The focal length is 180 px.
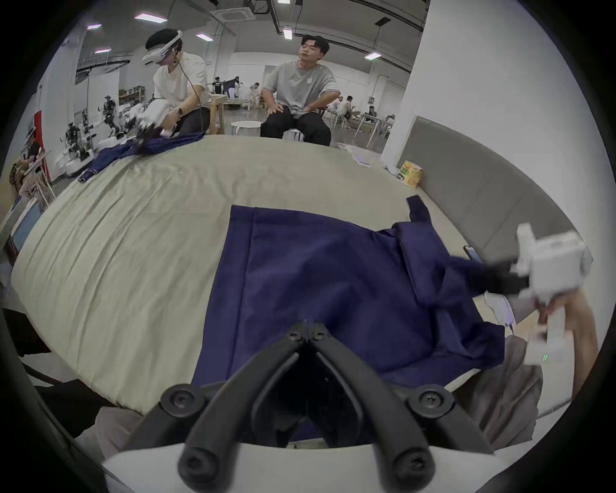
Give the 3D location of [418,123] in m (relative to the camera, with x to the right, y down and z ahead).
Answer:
(0.654, -0.737, 0.790)

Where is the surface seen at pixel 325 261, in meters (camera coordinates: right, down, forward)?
(0.029, 0.024, 0.306)

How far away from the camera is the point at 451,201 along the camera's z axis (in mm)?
640

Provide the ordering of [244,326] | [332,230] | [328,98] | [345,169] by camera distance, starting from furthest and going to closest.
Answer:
[328,98] > [345,169] > [332,230] > [244,326]

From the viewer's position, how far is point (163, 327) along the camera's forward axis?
18.4 centimetres

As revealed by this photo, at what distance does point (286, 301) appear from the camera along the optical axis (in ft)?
0.813

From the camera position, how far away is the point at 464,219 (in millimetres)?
573

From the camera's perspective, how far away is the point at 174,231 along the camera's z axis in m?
0.299

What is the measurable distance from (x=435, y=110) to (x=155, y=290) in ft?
4.801

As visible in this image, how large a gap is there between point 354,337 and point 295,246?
17.7cm

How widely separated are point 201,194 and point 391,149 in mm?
1447

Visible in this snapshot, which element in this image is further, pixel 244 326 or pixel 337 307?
pixel 337 307

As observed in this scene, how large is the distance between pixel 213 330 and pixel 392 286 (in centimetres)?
30.2

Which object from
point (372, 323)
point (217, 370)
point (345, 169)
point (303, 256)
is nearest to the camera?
point (217, 370)

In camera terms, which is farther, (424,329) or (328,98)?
(328,98)

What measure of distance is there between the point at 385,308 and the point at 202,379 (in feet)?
0.943

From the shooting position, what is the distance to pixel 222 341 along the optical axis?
19.4 cm

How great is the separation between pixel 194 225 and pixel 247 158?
394mm

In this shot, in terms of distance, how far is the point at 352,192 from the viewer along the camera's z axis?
559 millimetres

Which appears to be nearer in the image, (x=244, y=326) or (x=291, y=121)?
(x=244, y=326)

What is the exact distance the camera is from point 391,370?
0.671ft

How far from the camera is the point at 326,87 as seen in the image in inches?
38.25

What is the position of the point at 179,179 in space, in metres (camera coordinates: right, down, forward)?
(-0.380, -0.198, 0.426)
